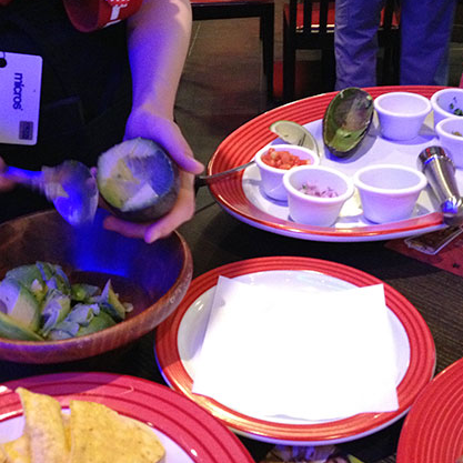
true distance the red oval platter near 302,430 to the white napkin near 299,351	88 millimetres
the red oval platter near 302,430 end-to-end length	236 millimetres
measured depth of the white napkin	688 millimetres
